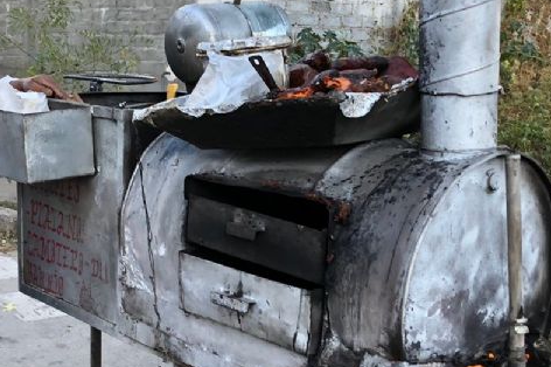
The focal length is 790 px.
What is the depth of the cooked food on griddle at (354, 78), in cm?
214.6
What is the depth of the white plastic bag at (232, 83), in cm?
200.6
